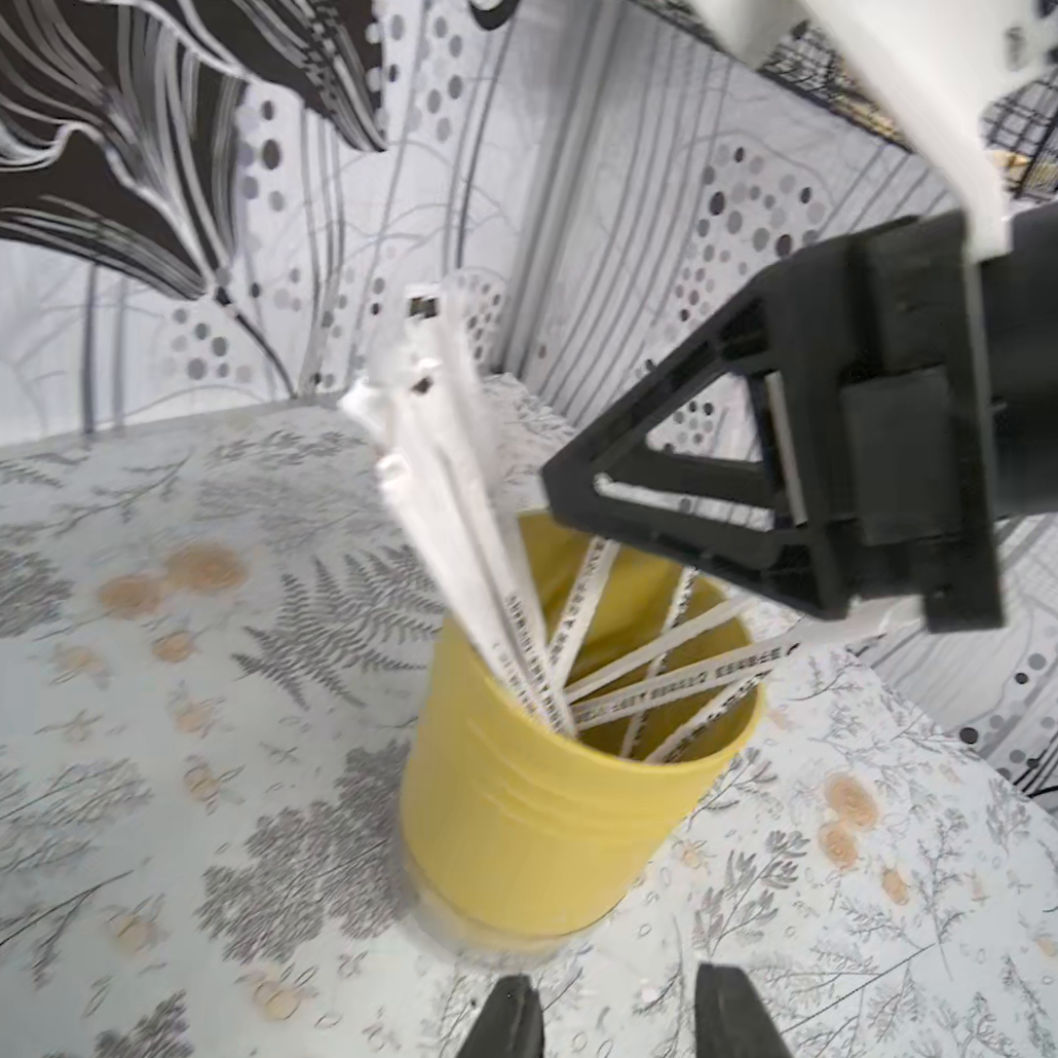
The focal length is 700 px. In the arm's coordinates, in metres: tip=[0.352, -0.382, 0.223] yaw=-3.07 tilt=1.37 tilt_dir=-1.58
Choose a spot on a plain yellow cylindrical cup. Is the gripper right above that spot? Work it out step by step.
Plain yellow cylindrical cup: at (533, 822)
Going straight down, the gripper lands: below the picture
Offset right in the picture ≈ 0.010 m
Offset up in the picture ≈ 0.089 m
Picture right, in the arm's axes = (cos(yaw), sin(yaw)) = (cos(-3.07), sin(-3.07)) = (-0.997, -0.072)
Picture up, in the arm's axes = (-sin(yaw), cos(yaw)) = (0.072, -0.997)
Move = offset right · picture right + offset up · picture up = 0.010 · (-0.997, -0.072) + 0.089 · (0.072, -0.997) = (-0.004, -0.089) m
New position = tip + move = (0.352, -0.382) + (-0.004, -0.089) = (0.348, -0.471) m
Distance to move = √((-0.004)² + (-0.089)²) = 0.089 m
Lined up (within 0.02 m)? 0.089 ≥ 0.02, so no
